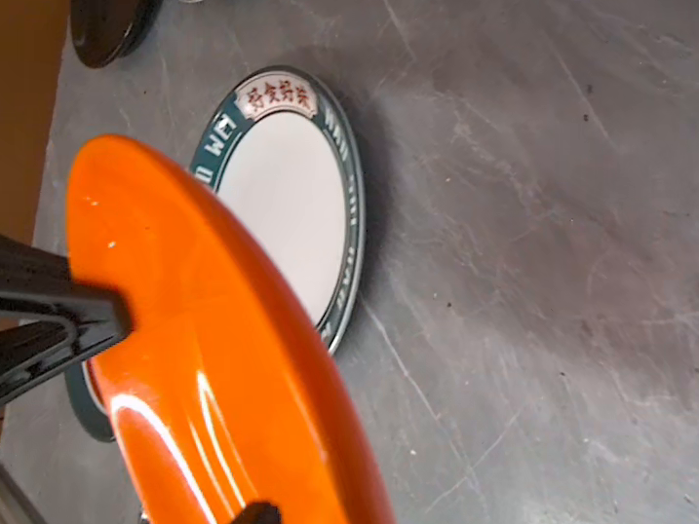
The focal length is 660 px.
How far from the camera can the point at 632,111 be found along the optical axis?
0.239 metres

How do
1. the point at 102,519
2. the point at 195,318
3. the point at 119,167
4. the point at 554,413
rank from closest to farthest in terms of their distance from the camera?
the point at 119,167 < the point at 195,318 < the point at 554,413 < the point at 102,519

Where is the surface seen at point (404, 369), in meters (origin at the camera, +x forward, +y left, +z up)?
(0.336, -0.030, -0.048)

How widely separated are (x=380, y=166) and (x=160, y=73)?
0.273m

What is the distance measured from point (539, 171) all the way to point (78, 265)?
0.172 m

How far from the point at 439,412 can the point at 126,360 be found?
0.143 m

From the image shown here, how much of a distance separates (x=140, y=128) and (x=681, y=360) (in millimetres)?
468

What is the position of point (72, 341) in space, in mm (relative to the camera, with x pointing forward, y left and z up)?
(227, 79, -20)

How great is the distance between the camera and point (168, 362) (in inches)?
8.57

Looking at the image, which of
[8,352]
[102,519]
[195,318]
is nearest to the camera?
[195,318]

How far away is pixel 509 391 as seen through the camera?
28.6 centimetres

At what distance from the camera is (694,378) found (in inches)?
8.74

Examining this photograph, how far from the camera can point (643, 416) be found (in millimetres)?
237

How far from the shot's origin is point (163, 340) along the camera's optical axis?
215 mm

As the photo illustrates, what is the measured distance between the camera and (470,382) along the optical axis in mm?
303

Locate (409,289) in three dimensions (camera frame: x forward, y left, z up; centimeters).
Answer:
(33.4, -3.2, -1.2)

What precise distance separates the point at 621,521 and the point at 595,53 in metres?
0.173

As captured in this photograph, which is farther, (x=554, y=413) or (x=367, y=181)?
(x=367, y=181)

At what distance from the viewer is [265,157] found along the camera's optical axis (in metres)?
0.422

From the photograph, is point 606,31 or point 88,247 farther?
point 606,31

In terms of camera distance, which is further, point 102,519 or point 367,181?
point 102,519

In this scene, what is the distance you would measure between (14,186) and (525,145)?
0.611m

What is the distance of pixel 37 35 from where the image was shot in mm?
726
